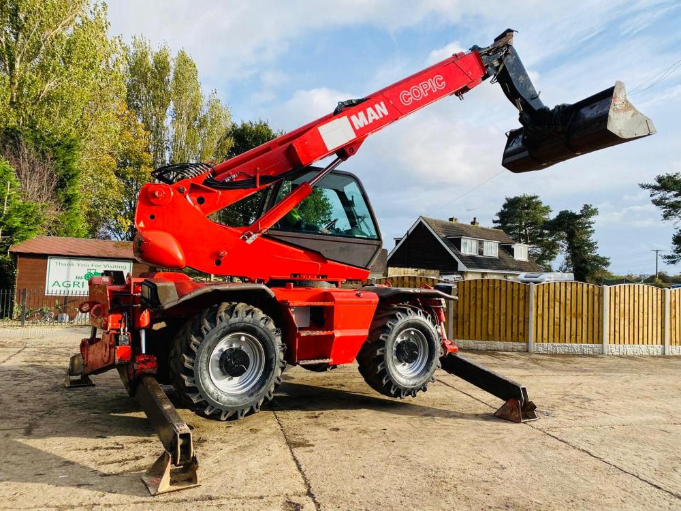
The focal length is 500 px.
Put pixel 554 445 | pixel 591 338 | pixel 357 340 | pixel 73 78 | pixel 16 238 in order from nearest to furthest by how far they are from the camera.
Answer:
pixel 554 445 < pixel 357 340 < pixel 591 338 < pixel 16 238 < pixel 73 78

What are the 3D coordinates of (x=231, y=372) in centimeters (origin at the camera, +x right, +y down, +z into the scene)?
(-107, 115, 497)

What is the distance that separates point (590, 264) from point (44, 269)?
49.3 m

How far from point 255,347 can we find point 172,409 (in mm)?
1149

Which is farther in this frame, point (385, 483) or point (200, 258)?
point (200, 258)

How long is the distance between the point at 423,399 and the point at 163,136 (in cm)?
3000

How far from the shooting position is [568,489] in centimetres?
391

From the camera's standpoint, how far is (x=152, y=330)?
5.77 metres

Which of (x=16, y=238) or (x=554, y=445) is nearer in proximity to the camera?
(x=554, y=445)

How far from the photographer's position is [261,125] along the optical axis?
3375cm

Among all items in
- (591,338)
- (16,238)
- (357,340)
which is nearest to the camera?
(357,340)

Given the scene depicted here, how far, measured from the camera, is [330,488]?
12.4 ft

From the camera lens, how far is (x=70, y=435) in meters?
4.84

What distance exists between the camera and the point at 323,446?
4.73 meters

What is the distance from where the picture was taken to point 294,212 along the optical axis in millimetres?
6086

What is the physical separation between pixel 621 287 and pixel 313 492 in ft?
38.8

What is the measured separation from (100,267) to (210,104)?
16.5 meters

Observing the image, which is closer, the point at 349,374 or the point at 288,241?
the point at 288,241

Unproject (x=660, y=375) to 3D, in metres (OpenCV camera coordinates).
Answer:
(6.26, 2.34, 9.83)

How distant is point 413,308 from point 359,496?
10.4ft

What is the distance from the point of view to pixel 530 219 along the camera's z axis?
59.1 meters

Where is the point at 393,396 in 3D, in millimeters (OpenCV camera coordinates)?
(662, 1741, 6227)

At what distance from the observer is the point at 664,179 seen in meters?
37.4
